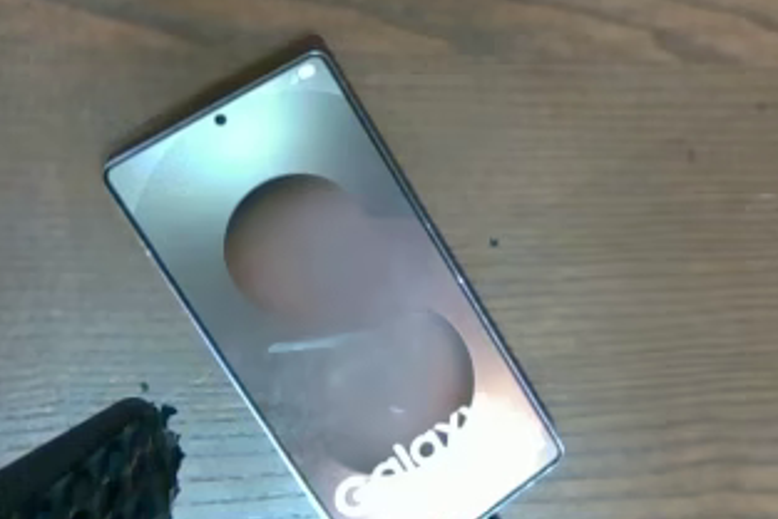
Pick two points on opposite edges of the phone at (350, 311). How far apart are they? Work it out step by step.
True size ~ 8.0 cm
Endpoints: (235, 382), (449, 251)
Apparent size = sqrt((449 - 235)**2 + (382 - 251)**2) = 251 px
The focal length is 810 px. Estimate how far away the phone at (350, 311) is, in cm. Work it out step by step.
Depth = focal length * true size / apparent size = 810 * 8.0 / 251 = 25.8 cm
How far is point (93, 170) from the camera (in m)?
0.249
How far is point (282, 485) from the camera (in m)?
0.262
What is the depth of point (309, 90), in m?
0.261
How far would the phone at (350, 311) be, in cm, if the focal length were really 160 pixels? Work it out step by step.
Depth = focal length * true size / apparent size = 160 * 8.0 / 251 = 5.1 cm
